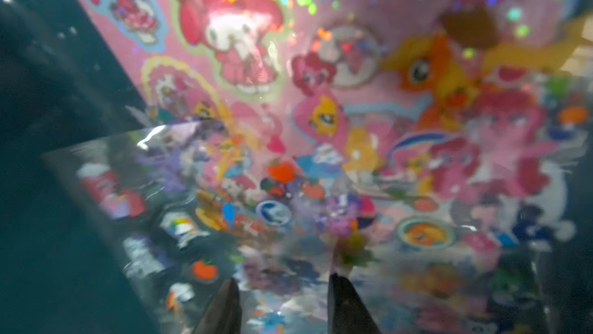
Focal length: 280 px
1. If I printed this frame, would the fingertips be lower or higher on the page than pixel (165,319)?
higher
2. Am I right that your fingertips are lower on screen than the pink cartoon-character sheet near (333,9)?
yes
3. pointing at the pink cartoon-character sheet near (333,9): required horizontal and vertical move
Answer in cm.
right 1.0 centimeters, up 8.2 centimeters
